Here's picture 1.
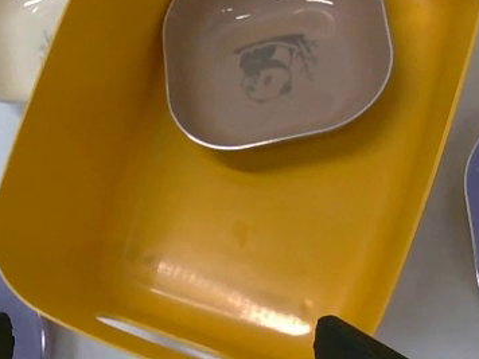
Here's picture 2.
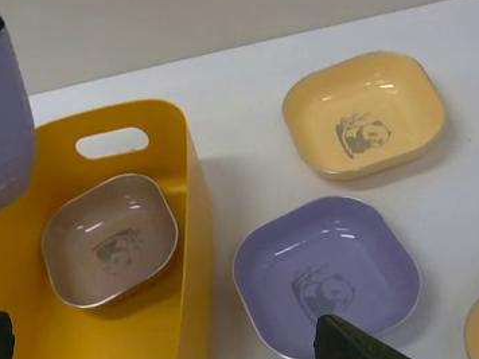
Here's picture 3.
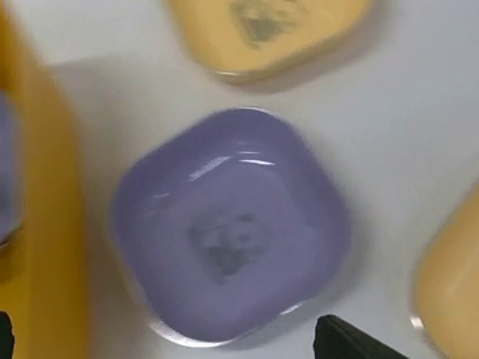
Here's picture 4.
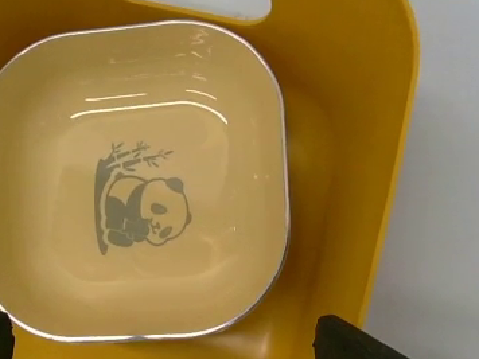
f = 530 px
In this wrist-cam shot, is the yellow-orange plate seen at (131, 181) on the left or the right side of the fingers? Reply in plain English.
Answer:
Horizontally, the yellow-orange plate seen at (131, 181) is offset from the gripper to the left.
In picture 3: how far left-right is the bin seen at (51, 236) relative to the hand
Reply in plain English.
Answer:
Measured left/right from the fingertips, the bin seen at (51, 236) sits 3 inches left.
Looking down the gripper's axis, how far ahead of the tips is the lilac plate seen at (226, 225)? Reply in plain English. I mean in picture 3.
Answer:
Along the gripper's pointing direction, the lilac plate seen at (226, 225) lies ahead of the fingertips by 7 inches.
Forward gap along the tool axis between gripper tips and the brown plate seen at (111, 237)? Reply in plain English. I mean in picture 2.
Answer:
Moving straight along its axis, the tool tip reaches the level of the brown plate seen at (111, 237) after 12 inches.
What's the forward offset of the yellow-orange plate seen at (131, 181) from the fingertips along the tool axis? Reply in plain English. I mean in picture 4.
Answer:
The along-axis distance from the fingertips to the yellow-orange plate seen at (131, 181) works out to 5 inches.
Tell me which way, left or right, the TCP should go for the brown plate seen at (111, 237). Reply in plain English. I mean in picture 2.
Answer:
Relative to my fingers, the brown plate seen at (111, 237) is on my left.
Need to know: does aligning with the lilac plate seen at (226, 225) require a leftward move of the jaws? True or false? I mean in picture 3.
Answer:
false
